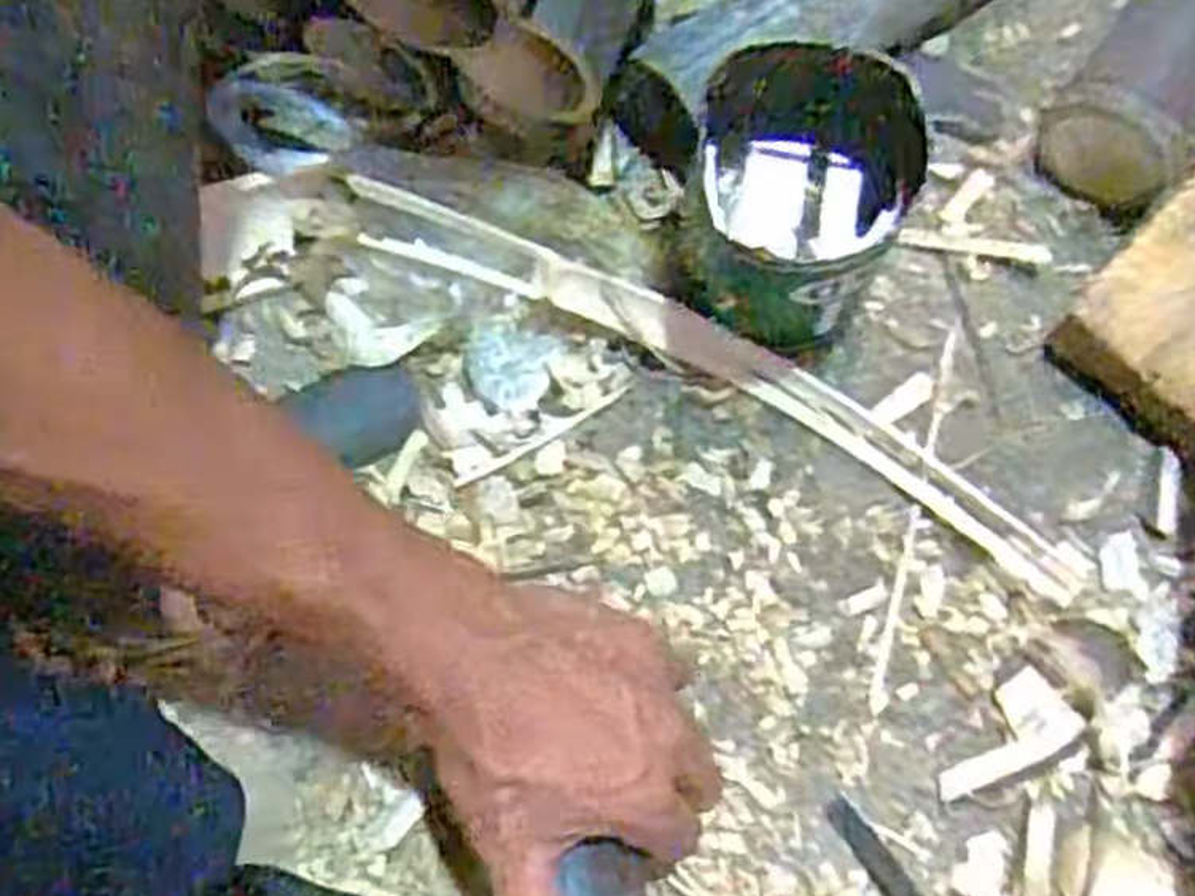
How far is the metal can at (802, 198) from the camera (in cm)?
54.0
